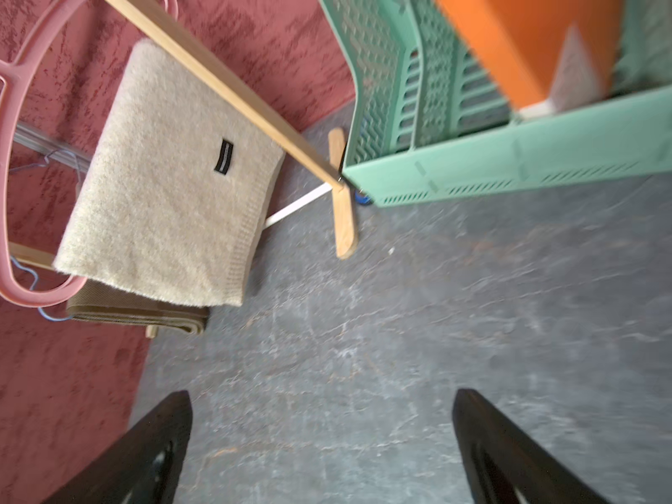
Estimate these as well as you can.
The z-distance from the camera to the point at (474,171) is 27.6 cm.
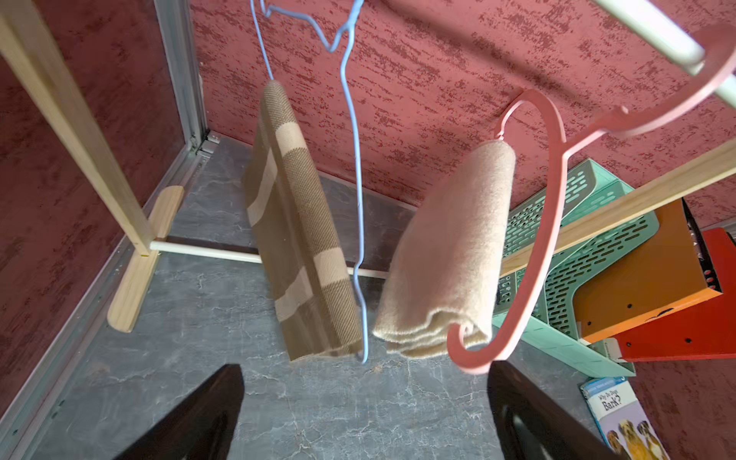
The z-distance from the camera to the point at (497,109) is 45.5 cm.
